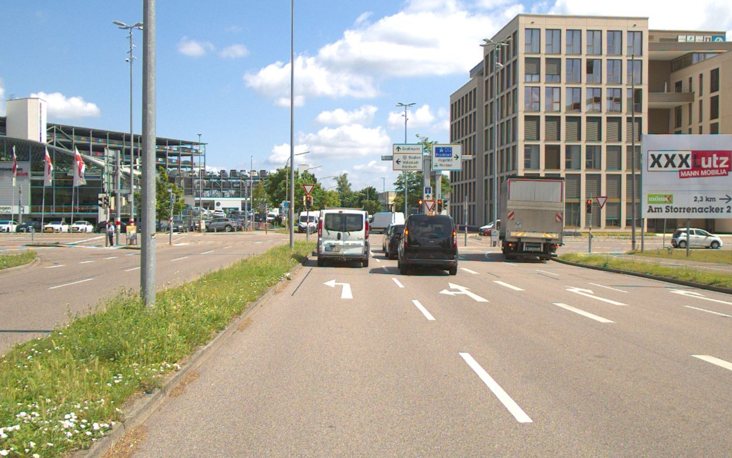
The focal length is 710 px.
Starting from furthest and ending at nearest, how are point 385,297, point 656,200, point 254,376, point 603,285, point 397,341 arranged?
point 656,200 → point 603,285 → point 385,297 → point 397,341 → point 254,376

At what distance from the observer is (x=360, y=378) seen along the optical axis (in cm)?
712

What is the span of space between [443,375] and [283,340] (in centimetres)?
271

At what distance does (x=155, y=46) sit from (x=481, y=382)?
224 inches

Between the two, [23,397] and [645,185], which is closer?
[23,397]

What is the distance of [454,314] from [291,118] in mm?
22042

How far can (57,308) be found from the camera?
12731 millimetres

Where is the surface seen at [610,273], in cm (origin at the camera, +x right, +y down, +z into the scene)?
(857, 149, 2508)

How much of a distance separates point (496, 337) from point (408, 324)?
167cm

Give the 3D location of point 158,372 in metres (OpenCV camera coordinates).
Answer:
(-1.81, 1.19, 6.19)

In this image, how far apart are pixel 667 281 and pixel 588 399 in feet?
54.7

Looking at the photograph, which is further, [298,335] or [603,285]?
[603,285]

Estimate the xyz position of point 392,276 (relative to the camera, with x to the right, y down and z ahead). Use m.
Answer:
(0.79, 1.37, 21.59)

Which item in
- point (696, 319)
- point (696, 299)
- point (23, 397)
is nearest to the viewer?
point (23, 397)

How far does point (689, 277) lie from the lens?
21.2m

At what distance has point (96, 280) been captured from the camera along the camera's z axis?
776 inches

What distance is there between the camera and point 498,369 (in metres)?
7.56

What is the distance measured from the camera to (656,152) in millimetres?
37822

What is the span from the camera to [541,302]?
14.7m

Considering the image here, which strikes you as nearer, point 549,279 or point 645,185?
point 549,279

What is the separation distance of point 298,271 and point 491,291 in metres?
7.83

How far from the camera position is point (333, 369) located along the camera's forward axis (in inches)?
296

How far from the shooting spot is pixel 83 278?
20778mm
